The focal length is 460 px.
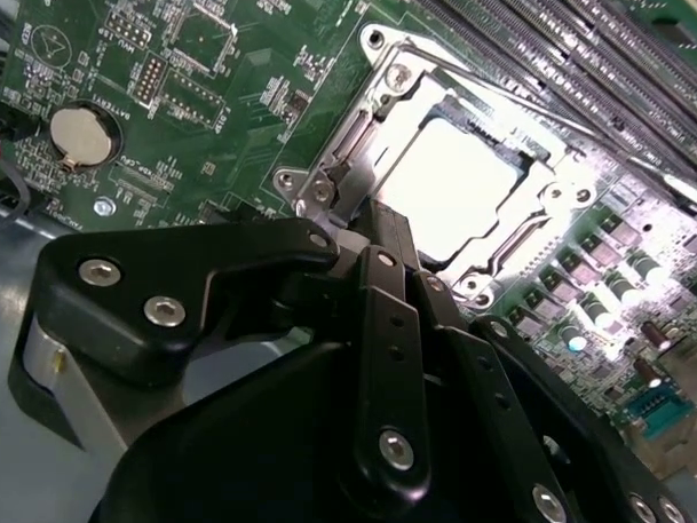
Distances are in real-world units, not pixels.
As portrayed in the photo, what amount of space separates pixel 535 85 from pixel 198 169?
0.392ft

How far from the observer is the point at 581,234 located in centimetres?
17.7

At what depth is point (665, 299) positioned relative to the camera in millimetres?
193

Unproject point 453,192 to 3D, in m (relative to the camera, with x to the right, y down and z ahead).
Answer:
(0.037, -0.024, 0.160)

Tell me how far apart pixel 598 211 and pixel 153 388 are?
0.17 m

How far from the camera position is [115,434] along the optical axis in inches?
2.59

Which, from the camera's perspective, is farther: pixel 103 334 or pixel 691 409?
pixel 691 409

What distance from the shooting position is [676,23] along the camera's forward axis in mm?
122

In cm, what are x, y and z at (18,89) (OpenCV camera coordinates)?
(-11.1, -5.8, 15.0)

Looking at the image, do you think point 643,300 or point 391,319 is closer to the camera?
point 391,319

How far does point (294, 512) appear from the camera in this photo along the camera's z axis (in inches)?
2.34

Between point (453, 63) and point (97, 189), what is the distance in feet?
0.44

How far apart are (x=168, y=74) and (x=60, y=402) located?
4.41 inches

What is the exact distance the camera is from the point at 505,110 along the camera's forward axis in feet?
0.50

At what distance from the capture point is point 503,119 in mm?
152

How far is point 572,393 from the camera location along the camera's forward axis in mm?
109

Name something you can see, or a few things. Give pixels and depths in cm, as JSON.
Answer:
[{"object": "cpu", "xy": [458, 188], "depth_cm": 15.9}, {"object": "metal-framed motherboard socket", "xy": [327, 182], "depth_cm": 16.0}]

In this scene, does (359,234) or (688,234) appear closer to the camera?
(359,234)
